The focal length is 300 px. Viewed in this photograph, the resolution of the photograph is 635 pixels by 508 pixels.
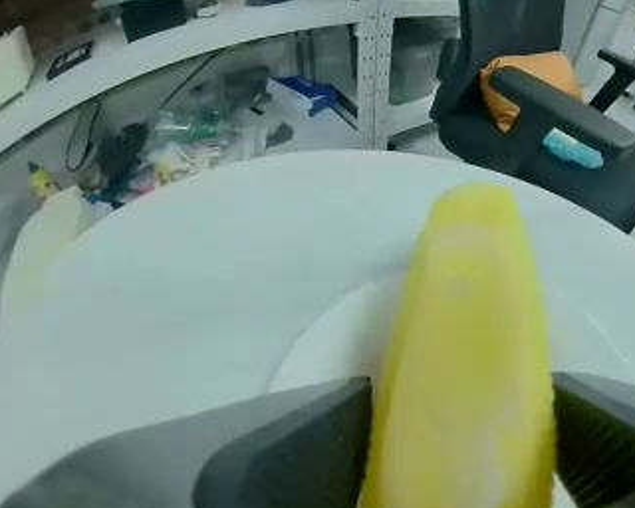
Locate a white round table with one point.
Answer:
[104,306]

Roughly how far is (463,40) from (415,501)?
646 mm

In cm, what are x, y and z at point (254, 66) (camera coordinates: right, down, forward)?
(-29.3, -71.5, 112.8)

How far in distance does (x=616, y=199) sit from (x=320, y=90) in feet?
3.374

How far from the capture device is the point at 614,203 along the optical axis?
0.359 m

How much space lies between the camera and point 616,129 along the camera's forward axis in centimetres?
22.5

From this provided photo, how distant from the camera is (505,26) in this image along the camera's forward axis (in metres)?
0.435

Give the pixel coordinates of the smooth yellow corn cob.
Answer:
(457, 387)

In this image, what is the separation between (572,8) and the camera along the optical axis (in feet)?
3.395

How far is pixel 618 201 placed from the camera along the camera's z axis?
361 mm

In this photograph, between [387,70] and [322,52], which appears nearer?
[387,70]

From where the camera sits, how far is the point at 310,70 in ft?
4.103

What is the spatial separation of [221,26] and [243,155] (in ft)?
1.281

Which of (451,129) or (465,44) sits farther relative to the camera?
(451,129)

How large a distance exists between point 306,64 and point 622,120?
202.8cm

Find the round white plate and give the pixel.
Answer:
(326, 340)

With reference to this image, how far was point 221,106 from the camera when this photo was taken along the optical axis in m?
1.014

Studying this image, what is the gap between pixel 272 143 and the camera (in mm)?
973

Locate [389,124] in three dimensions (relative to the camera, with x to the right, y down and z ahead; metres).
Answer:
(0.241, -0.483, 1.038)

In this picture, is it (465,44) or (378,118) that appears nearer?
(465,44)
